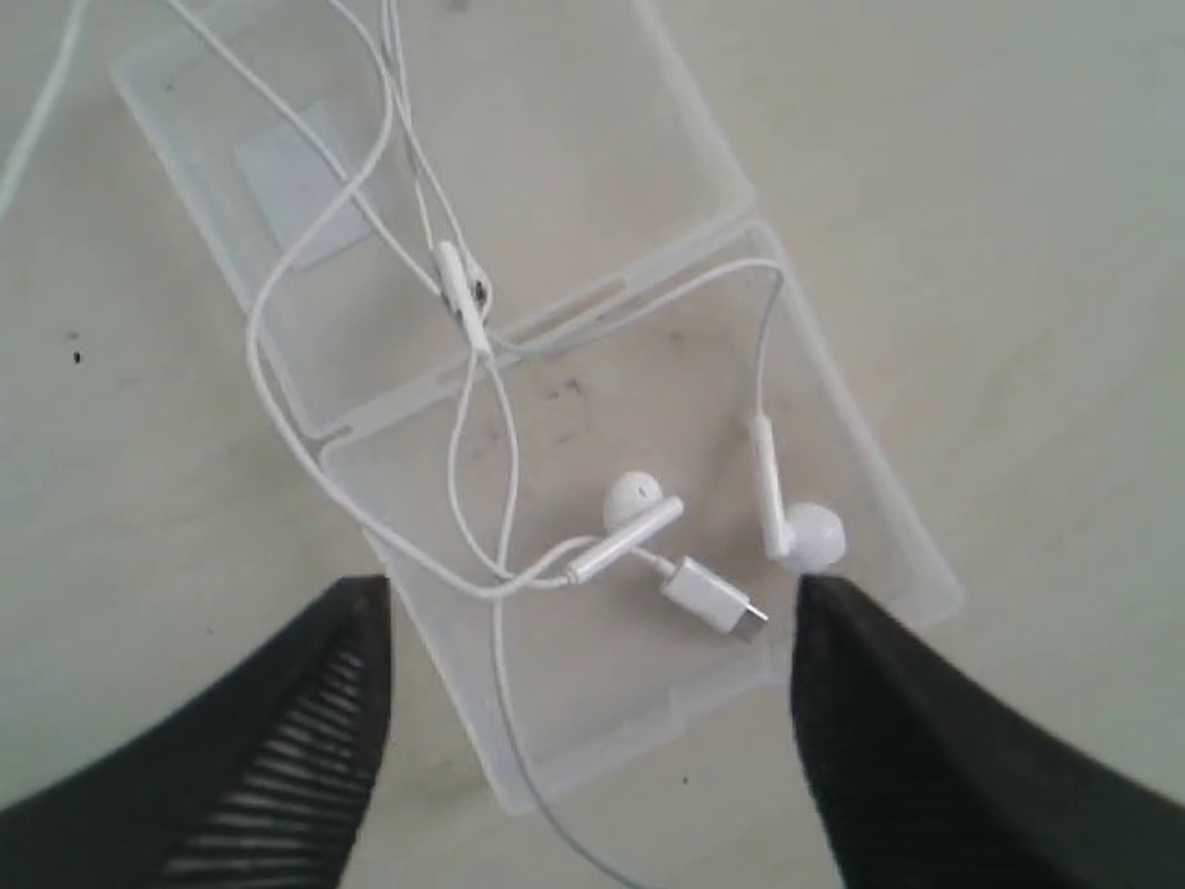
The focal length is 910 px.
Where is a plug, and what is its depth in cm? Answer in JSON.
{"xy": [713, 599], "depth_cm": 21.0}
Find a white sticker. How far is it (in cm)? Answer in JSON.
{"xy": [299, 178], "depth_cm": 21.2}
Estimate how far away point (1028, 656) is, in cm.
21.0
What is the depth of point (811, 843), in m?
0.219
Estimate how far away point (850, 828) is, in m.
0.100
